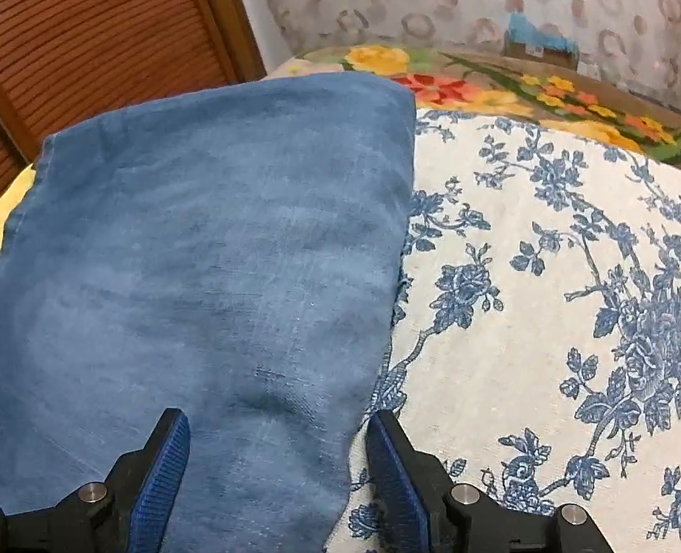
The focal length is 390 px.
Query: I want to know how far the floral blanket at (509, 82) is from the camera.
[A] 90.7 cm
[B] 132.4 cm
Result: A
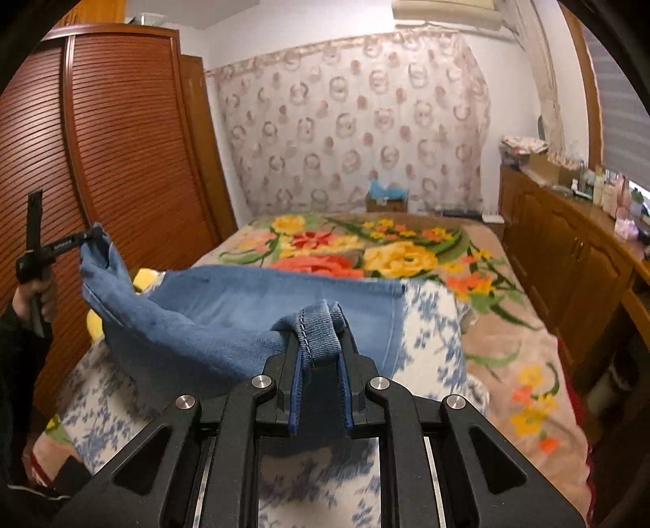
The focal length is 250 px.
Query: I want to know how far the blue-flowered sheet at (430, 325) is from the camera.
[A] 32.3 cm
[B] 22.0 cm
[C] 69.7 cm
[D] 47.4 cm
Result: A
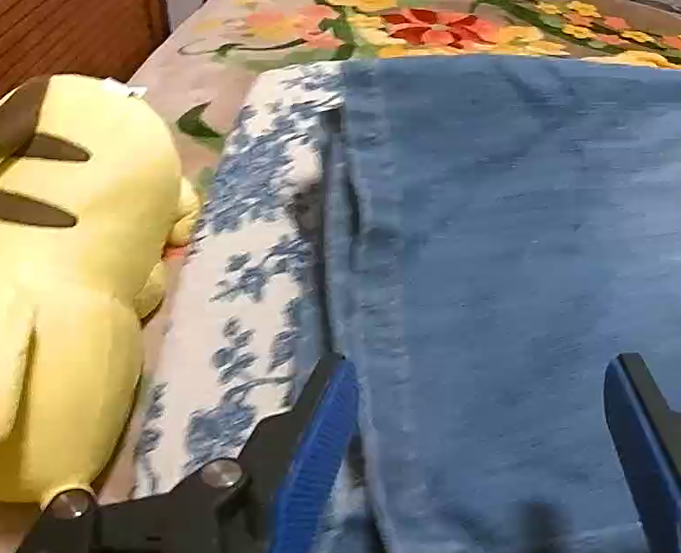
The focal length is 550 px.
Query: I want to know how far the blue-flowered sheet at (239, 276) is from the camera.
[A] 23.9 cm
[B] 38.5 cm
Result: A
